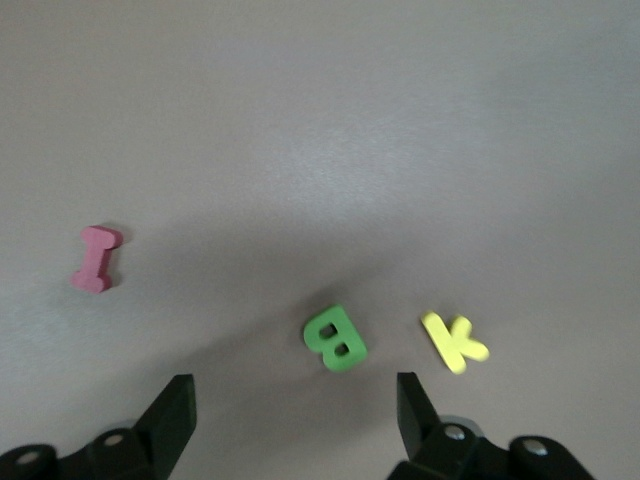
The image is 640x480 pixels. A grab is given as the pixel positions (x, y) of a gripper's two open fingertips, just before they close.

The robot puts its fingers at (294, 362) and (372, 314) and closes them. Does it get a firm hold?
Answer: Yes

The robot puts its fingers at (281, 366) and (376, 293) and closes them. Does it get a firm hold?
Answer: Yes

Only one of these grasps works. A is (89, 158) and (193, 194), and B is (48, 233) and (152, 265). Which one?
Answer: B

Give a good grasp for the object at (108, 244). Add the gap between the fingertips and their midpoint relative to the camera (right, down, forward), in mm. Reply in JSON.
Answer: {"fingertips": [[69, 305], [130, 209]], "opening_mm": 58, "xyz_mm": [-112, 8, 194]}

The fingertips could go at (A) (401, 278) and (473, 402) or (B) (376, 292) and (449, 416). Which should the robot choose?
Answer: A

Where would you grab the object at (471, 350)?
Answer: [[414, 354], [486, 314]]

